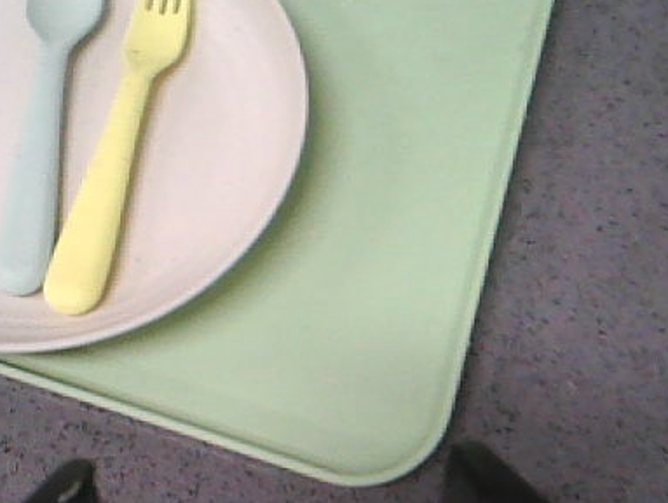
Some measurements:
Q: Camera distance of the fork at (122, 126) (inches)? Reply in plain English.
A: Estimated at 13.3 inches.
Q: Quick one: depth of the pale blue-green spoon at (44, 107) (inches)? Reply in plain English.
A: Depth: 13.3 inches.
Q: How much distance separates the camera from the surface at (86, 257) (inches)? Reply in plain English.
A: 12.3 inches.
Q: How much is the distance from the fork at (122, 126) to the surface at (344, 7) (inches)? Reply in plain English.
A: About 4.4 inches.
